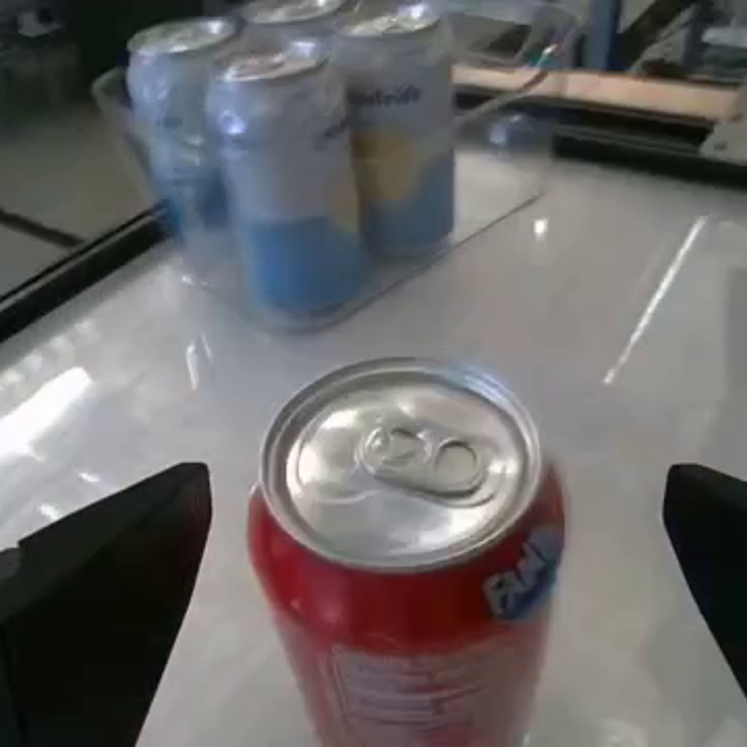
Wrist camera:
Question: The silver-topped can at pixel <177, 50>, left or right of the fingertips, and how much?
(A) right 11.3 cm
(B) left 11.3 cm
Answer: (B) left 11.3 cm

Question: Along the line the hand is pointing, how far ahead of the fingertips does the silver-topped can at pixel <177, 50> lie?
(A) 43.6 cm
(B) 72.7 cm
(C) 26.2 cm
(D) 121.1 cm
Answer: (C) 26.2 cm

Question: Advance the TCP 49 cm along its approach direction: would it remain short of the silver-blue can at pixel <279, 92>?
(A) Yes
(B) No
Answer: (B) No

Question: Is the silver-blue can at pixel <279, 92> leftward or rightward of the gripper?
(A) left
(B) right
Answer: (A) left

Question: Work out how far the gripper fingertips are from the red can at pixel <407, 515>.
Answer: 0.8 cm

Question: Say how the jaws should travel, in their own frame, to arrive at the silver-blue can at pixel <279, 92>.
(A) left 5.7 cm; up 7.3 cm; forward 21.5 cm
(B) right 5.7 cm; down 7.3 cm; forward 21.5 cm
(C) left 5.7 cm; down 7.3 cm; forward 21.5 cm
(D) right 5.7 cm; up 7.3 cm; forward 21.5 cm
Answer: (A) left 5.7 cm; up 7.3 cm; forward 21.5 cm

